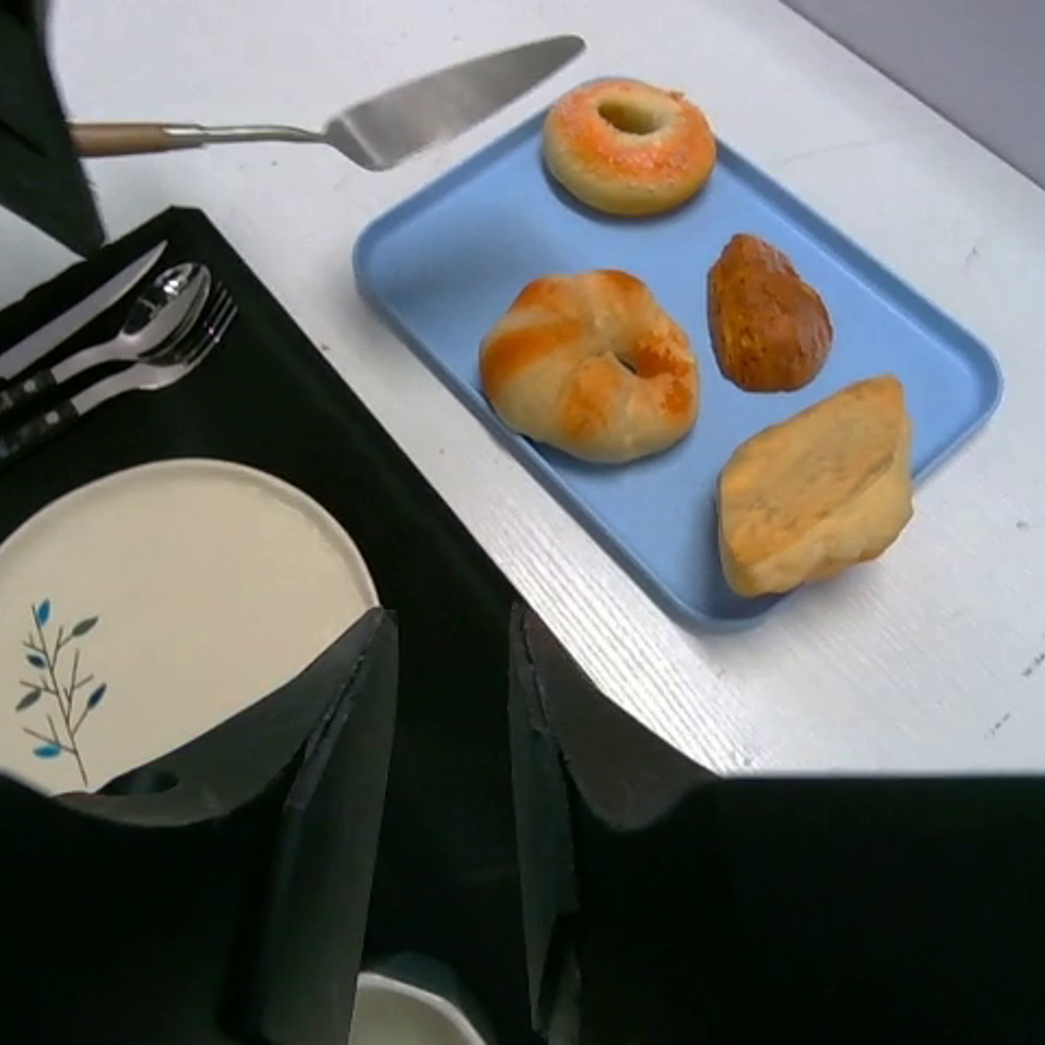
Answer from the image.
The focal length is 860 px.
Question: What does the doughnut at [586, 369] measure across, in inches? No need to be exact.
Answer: 4in

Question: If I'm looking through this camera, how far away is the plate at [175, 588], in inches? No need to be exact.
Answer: 16in

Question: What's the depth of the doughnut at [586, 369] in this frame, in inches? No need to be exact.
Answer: 16in

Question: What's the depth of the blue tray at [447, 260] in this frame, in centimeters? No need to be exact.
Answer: 48cm

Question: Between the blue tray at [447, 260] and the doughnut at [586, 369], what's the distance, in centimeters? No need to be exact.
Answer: 13cm

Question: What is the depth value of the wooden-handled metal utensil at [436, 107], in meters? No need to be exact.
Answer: 0.36m

